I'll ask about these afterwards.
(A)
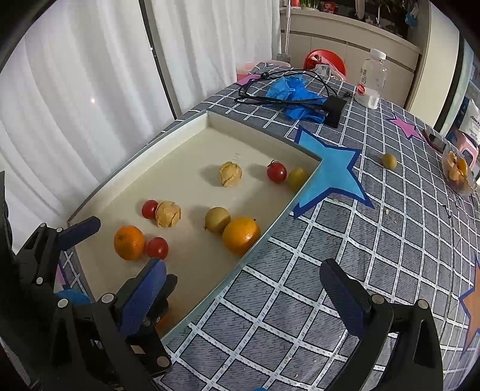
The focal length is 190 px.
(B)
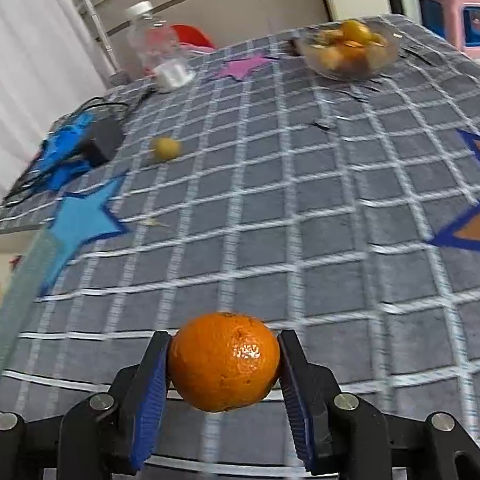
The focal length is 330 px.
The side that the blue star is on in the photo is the left.
